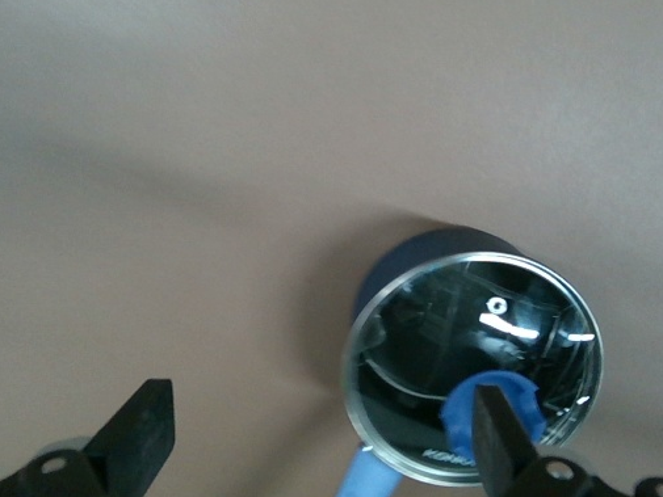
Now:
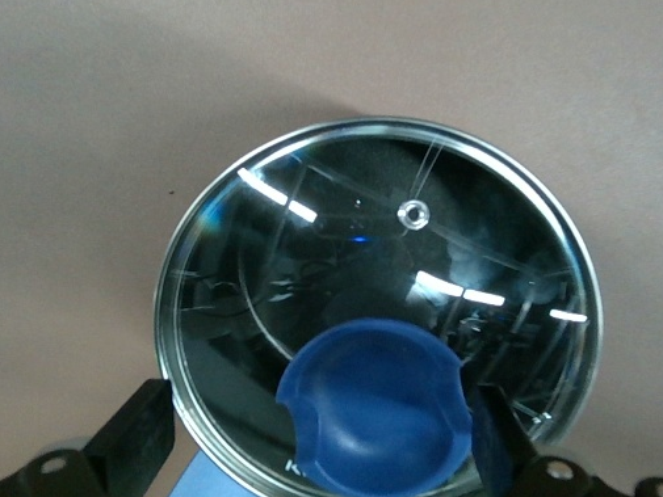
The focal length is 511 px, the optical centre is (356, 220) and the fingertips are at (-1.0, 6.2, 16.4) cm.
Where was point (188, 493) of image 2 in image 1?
[357, 477]
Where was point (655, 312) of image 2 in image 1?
[633, 331]
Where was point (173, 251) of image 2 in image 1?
[352, 350]
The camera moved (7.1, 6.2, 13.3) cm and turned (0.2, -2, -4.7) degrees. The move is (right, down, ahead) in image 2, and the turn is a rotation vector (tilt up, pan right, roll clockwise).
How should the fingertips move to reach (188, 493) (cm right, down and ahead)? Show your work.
In image 1: (357, 477)
Lens distortion: small
Without the rotation = (357, 477) rotated by (-0.2, 2, 4.7) degrees = (354, 479)
Shift in x = 354 − 188 = 166 px
Pixels from centre = 354 − 356 = -2 px
Depth = (focal length × move right − pixels from centre × move ahead) / shift = (511 × 7.1 − (-2) × 13.3) / 166 = (3628.1 − (-26.6)) / 166 = 3654.7 / 166 = 22.0 cm
Right of the camera ≈ -7.3 cm
Down from the camera ≈ 11.9 cm
Offset = (right, down, depth) − fingertips = (-7.3, 11.9, 22.0) − (-1.0, 6.2, 16.4) = (-6.3, 5.7, 5.6) cm
Between the fingers? no
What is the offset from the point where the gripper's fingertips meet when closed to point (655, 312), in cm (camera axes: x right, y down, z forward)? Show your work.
In image 1: (633, 331)
Lens distortion: small
Without the rotation = (633, 331) rotated by (-0.2, 2, 4.7) degrees = (646, 359)
Shift in y = 359 − 312 = 47 px
Pixels from centre = 359 − 220 = 139 px
Depth = (focal length × move down − pixels from centre × move ahead) / shift = (511 × 6.2 − 139 × 13.3) / 47 = (3168.2 − 1848.7) / 47 = 1319.5 / 47 = 28.1 cm
Right of the camera ≈ 16.7 cm
Down from the camera ≈ 5.1 cm
Offset = (right, down, depth) − fingertips = (16.7, 5.1, 28.1) − (-1.0, 6.2, 16.4) = (17.7, -1.1, 11.7) cm
Between the fingers? no
